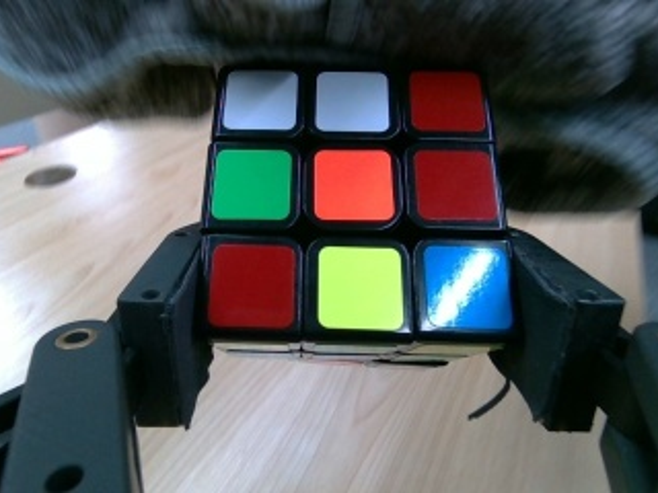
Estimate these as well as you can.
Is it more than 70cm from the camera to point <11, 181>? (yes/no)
no

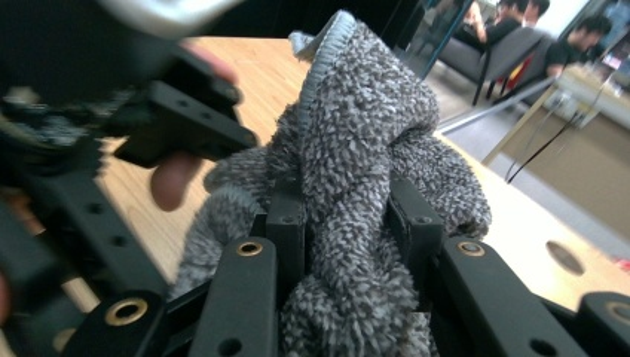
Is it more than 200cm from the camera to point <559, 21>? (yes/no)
yes

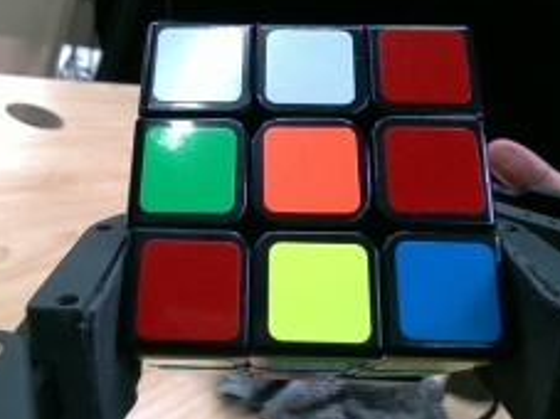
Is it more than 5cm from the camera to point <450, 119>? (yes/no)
yes

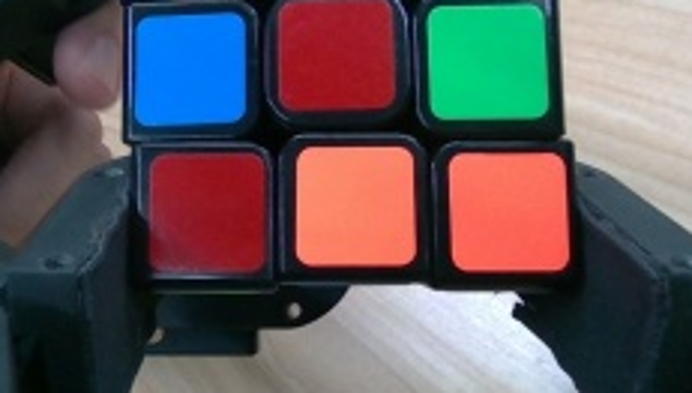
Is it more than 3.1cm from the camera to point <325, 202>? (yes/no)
yes

